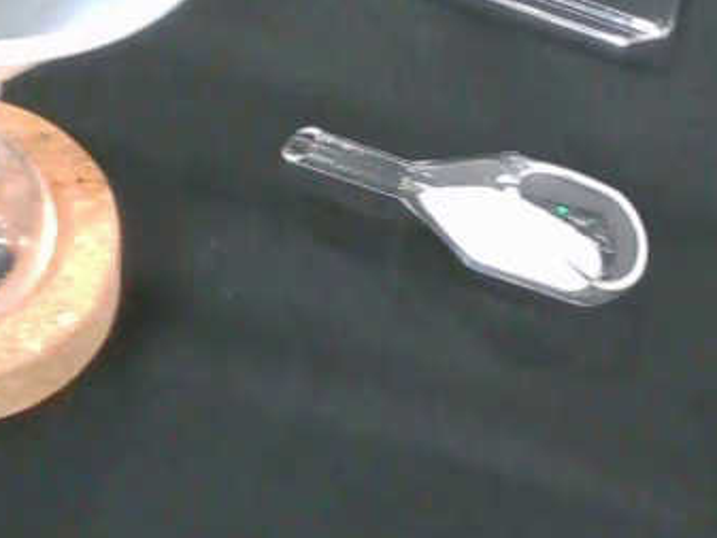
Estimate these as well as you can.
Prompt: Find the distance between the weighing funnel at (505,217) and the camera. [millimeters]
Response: Approx. 366 millimeters

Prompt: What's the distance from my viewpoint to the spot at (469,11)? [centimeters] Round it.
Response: Approx. 41 centimeters

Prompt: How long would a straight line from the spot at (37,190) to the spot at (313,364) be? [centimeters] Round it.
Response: Approx. 8 centimeters

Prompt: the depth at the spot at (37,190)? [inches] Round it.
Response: Approx. 13 inches

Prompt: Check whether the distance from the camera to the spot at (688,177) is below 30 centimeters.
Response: No

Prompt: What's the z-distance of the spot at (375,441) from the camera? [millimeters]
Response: Approx. 344 millimeters

